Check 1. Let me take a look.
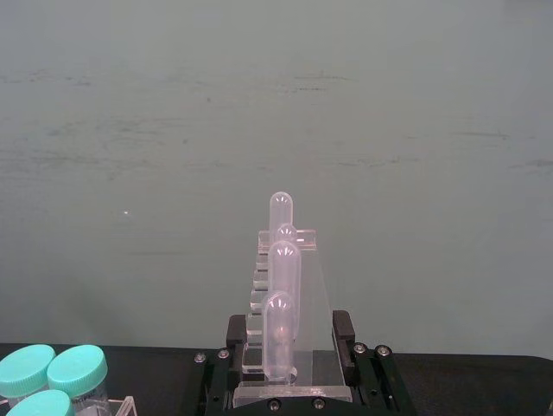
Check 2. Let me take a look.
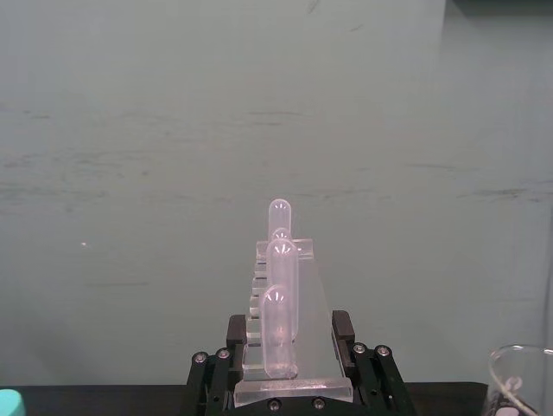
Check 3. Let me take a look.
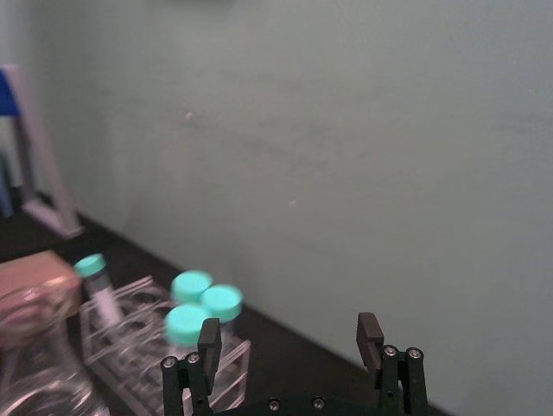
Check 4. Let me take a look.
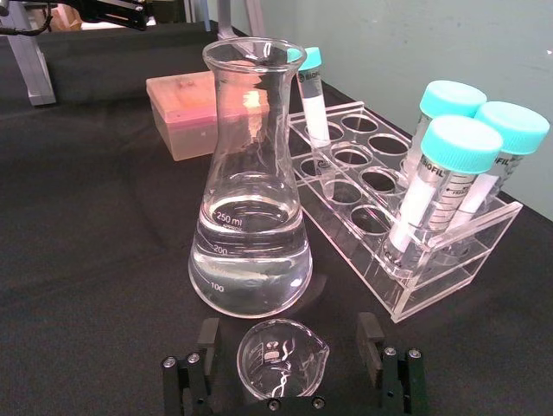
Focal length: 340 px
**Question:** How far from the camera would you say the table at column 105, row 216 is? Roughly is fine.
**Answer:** 0.28 meters.

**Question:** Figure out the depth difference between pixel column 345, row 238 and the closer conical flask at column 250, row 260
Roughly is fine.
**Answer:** 0.07 meters.

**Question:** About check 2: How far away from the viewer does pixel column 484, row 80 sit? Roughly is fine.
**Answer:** 0.56 meters.

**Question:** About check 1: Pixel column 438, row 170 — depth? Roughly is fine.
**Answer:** 0.58 meters.

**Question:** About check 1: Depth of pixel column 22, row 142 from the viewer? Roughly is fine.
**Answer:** 0.59 meters.

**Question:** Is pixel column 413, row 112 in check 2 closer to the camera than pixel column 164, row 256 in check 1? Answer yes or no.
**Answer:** Yes.

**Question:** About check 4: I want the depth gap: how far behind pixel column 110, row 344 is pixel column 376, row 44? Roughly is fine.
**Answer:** 0.54 meters.

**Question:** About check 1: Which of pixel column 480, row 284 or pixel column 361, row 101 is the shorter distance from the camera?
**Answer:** Pixel column 361, row 101.

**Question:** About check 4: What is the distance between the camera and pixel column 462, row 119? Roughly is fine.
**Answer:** 0.17 meters.

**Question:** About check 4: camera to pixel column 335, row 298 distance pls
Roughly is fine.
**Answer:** 0.23 meters.

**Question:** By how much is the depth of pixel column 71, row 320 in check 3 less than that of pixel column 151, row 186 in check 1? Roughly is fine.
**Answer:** 0.19 meters.

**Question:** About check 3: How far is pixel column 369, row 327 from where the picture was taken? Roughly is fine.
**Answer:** 0.15 meters.

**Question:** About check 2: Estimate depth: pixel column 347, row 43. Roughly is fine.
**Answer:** 0.53 meters.

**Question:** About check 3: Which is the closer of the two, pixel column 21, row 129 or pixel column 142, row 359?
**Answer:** Pixel column 142, row 359.

